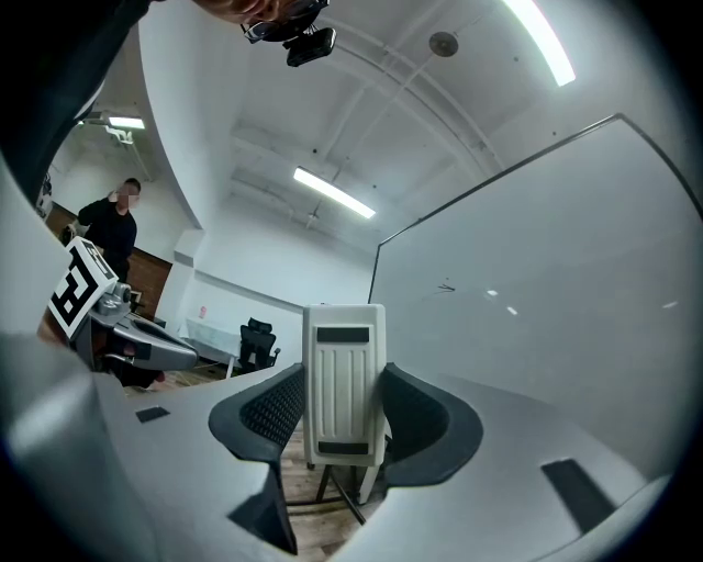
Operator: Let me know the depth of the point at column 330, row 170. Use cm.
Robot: 229.4 cm.
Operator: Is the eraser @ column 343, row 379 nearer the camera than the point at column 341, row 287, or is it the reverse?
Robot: The eraser @ column 343, row 379.
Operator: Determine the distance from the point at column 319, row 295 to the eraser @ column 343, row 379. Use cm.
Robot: 310.6 cm.
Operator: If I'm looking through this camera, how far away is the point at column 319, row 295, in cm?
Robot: 312.3 cm.
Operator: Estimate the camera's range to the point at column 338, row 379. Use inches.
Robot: 3.5 in.
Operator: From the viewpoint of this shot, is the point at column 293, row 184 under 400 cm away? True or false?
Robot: True.
